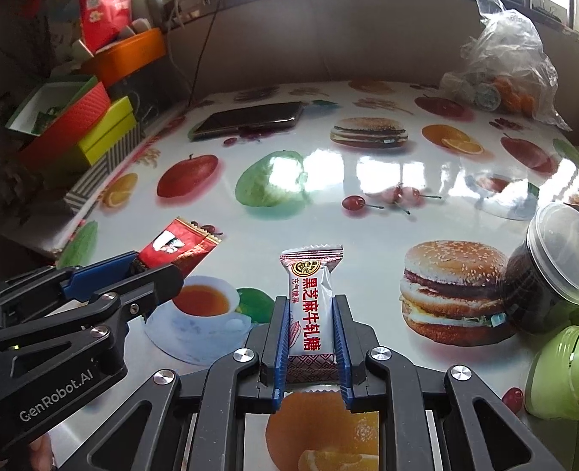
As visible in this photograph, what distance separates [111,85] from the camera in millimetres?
369

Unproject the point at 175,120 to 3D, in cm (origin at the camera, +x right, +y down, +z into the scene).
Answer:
(-23.1, -22.7, 45.5)

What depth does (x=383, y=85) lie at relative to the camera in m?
0.397

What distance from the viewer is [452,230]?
17.7 cm

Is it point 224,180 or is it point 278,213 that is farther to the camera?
point 224,180

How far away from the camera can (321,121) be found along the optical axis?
1.070ft

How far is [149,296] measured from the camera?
0.108m

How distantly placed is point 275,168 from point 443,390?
24.8 centimetres

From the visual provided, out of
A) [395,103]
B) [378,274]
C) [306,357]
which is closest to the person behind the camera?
[306,357]

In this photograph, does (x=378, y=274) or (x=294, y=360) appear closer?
(x=294, y=360)

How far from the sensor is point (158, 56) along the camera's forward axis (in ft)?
1.443

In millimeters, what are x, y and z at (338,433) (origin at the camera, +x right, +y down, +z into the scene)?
(24, 105, 109)

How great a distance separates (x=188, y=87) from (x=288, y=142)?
0.401m

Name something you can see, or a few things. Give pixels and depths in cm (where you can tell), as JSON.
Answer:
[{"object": "white sesame nougat bar", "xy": [311, 308], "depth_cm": 11.0}, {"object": "dark jar", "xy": [553, 274]}]

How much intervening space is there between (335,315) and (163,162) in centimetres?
33.7

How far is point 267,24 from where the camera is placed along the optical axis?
0.408 meters

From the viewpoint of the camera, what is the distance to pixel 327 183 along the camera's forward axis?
0.238 metres

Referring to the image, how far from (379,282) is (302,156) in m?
0.167
